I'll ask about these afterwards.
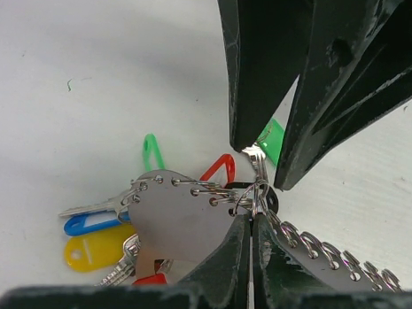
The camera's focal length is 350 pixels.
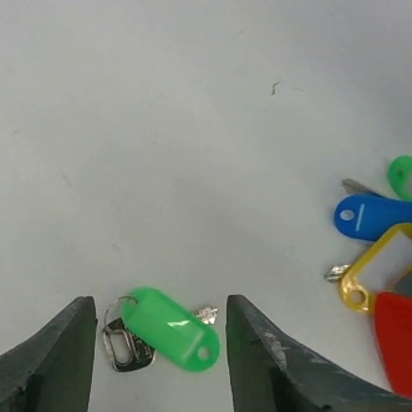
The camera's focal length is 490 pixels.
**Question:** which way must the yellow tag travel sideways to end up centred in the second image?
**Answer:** Left.

